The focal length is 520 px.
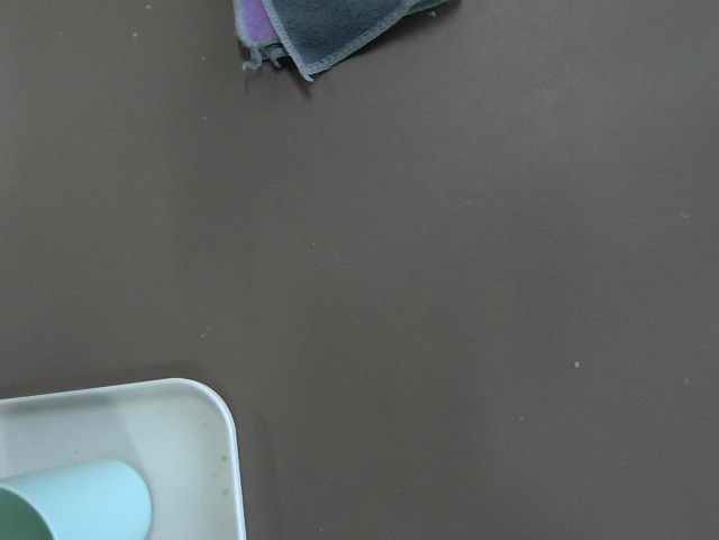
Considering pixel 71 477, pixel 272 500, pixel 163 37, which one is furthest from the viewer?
pixel 163 37

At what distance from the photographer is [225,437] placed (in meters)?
0.29

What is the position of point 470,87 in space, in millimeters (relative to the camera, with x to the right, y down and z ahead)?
(61, -101, 290)

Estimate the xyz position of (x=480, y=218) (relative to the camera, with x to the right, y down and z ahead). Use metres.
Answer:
(0.065, -0.027, 0.283)

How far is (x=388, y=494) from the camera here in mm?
278

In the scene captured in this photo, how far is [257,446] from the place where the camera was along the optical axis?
293mm

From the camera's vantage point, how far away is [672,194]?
0.27 meters

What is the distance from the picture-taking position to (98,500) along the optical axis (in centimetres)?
25.8

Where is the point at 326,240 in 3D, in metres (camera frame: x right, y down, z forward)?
(-0.020, -0.016, 0.296)

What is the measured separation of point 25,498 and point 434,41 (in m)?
0.30

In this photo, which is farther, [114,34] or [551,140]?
[114,34]

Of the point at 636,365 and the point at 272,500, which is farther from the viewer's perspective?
the point at 272,500

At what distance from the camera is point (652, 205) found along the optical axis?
26.8 cm

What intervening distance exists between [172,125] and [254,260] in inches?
3.95

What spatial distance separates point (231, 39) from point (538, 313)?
24.1 centimetres

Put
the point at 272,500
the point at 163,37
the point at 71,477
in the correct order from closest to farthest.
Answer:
the point at 71,477
the point at 272,500
the point at 163,37

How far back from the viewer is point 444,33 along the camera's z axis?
0.29 m

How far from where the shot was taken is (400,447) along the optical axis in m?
0.28

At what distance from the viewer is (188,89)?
0.32m

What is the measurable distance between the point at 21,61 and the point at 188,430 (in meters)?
0.27

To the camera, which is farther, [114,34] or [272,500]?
[114,34]

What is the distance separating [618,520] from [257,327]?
0.21 meters

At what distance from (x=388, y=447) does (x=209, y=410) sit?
10.4 centimetres
